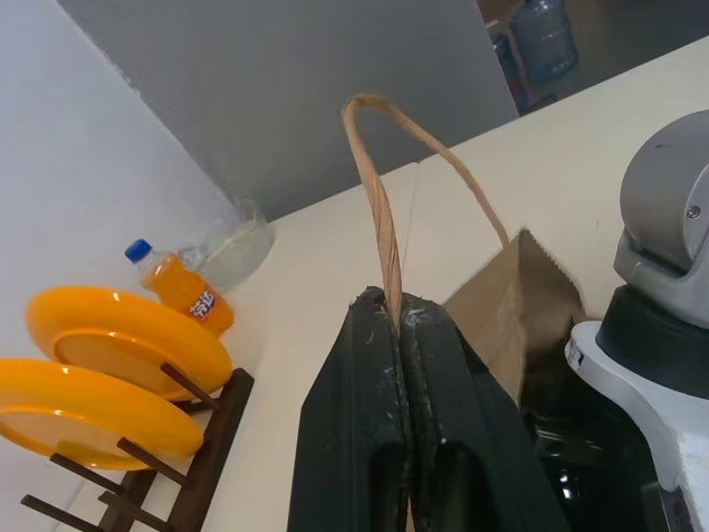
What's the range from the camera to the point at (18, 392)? Approximately 28.8 cm.
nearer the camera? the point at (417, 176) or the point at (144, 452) The point at (144, 452).
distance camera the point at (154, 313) Approximately 36.1 cm.
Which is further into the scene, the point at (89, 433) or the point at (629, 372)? The point at (89, 433).
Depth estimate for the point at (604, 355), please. Approximately 16.6 cm.
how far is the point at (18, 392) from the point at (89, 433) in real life Approximately 6.3 cm.
